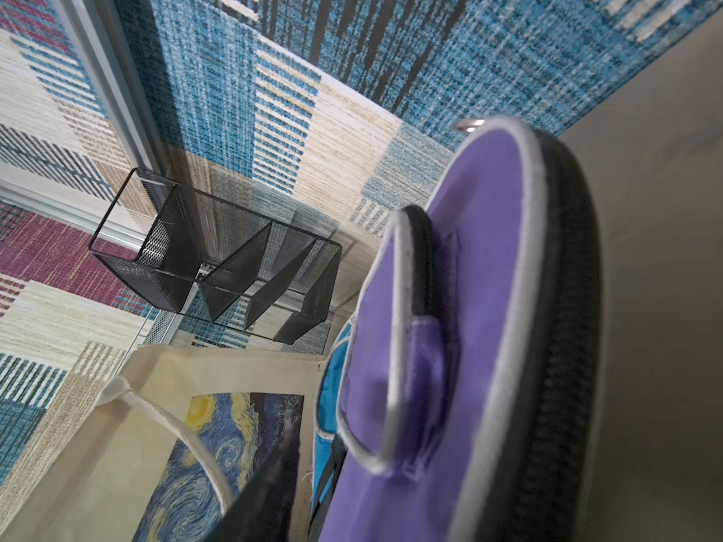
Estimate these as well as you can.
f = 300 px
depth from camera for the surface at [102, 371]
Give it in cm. 68.9
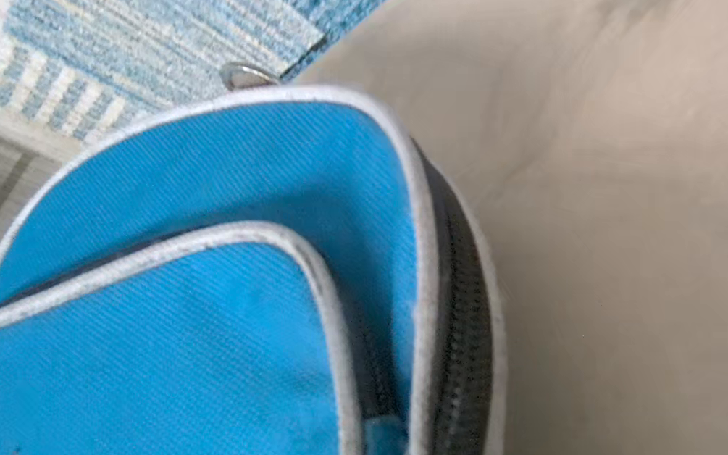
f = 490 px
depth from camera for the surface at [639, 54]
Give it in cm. 12.3
